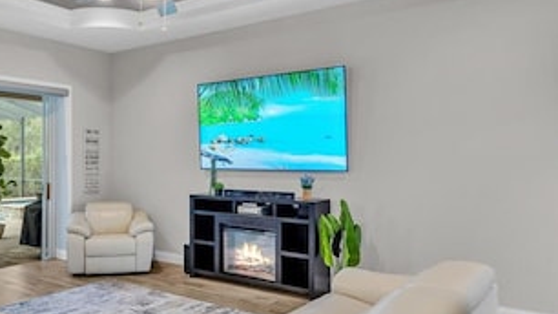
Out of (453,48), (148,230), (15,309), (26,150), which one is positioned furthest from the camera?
(26,150)

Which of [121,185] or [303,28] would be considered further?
[121,185]

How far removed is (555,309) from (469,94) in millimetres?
1788

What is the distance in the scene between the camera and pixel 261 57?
555 cm

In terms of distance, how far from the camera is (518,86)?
14.6 feet

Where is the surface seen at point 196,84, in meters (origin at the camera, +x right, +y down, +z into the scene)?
(-1.03, -0.87, 5.93)

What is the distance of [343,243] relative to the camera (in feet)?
15.4

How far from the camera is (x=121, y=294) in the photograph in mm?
4551

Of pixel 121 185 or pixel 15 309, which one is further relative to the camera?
pixel 121 185

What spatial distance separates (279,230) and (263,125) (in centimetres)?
116

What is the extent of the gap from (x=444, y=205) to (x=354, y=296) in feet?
6.14

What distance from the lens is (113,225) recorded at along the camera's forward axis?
5675mm

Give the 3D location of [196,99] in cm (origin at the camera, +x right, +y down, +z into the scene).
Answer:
(-103, -69, 594)

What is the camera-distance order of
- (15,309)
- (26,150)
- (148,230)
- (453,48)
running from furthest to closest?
(26,150), (148,230), (453,48), (15,309)

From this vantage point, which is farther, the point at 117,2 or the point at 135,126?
the point at 135,126

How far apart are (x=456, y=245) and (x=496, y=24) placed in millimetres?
1848

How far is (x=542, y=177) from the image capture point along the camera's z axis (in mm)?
4358

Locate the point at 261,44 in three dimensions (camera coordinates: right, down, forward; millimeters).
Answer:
(-235, -1228, 5552)

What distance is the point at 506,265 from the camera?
4.47 meters

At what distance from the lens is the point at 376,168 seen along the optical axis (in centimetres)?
500

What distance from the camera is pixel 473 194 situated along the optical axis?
4.60m

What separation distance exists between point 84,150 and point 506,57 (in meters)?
4.74

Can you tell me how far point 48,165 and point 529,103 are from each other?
528cm
